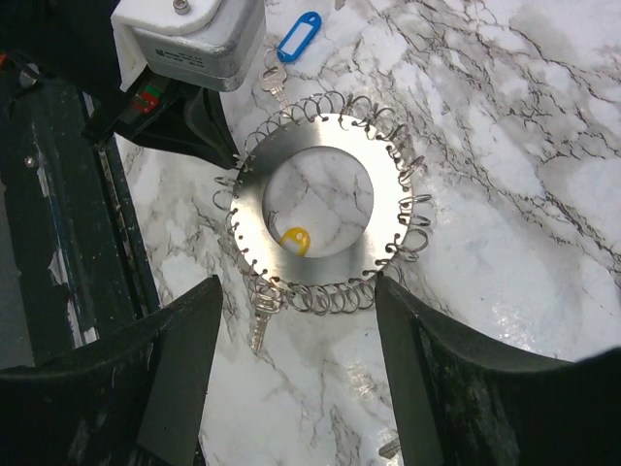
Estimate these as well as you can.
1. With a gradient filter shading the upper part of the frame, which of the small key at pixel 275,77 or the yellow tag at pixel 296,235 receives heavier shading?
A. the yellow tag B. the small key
B.
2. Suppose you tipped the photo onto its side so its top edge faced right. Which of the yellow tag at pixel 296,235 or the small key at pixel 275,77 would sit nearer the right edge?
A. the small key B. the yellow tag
A.
